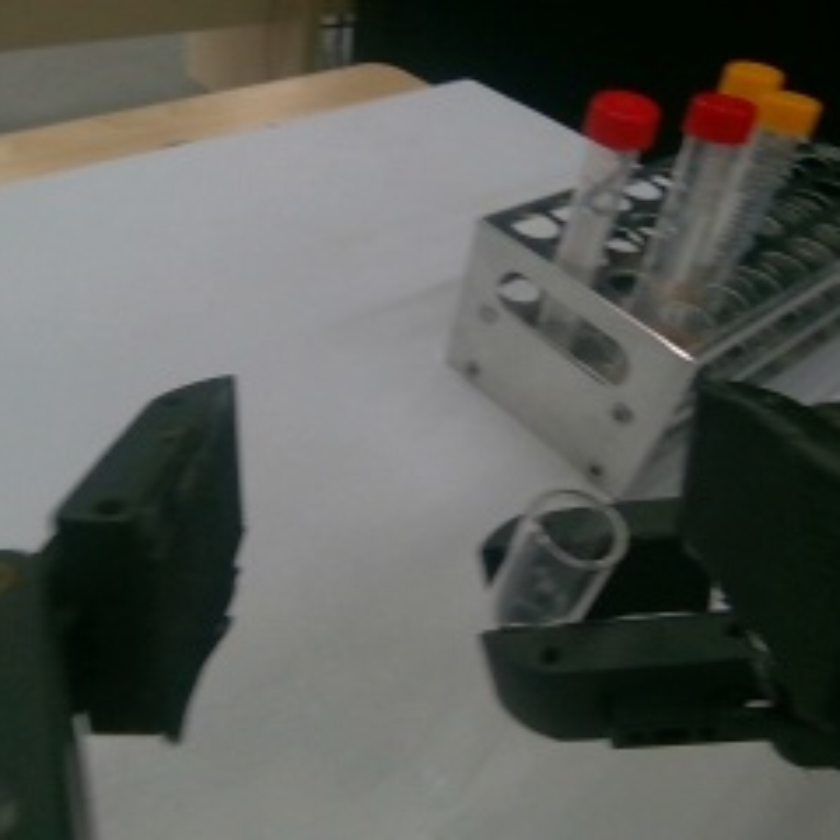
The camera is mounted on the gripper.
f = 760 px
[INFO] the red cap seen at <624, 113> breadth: 2.3 cm
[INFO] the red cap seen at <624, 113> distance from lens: 23.9 cm
